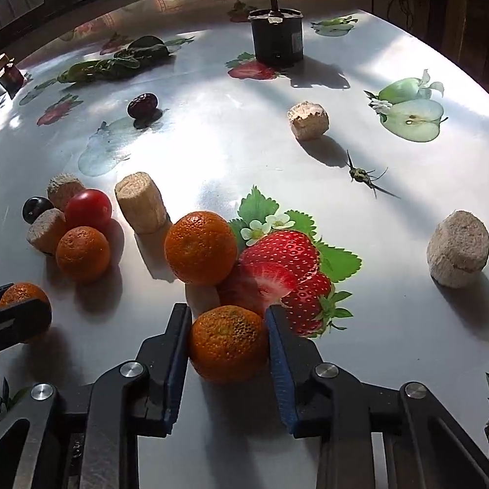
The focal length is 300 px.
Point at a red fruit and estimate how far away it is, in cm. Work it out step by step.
Location: (287, 248)
Endpoints: (256, 243), (318, 262)
Size in the image = sqrt((318 - 256)^2 + (262 - 243)^2) = 65 px
Physical size ≈ 3.5 cm
Depth = focal length * physical size / size in the image = 300 * 3.5 / 65 = 16.2 cm
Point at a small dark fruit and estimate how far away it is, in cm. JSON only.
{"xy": [37, 206], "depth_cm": 18.9}
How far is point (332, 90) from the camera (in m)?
0.251
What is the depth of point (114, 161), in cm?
23.6
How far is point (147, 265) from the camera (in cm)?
16.8
